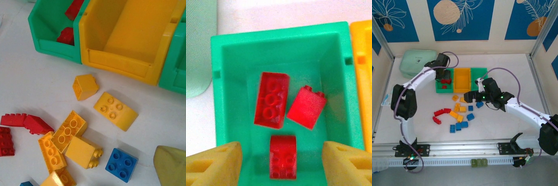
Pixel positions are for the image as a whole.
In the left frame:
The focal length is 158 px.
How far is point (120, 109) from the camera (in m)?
0.22
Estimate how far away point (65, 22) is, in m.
0.35
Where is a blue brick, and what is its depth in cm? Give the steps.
Pixel: (121, 160)
Edges: (115, 176), (127, 153)
Size in pixels = sqrt((127 - 115)^2 + (176 - 153)^2) = 26 px
Physical size ≈ 3.3 cm
Depth = focal length * physical size / size in pixels = 158 * 3.3 / 26 = 20.1 cm
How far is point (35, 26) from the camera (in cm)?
29.9
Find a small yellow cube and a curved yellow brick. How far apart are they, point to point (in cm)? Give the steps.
Small yellow cube: at (84, 86), depth ≈ 25.3 cm
Curved yellow brick: at (115, 110), depth ≈ 22.7 cm
Offset across the image ≈ 5.6 cm
Depth offset = 25.3 - 22.7 = 2.6 cm
Straight-line distance = sqrt(offset across the image^2 + depth offset^2) = sqrt(5.6^2 + 2.6^2) = 6.2 cm
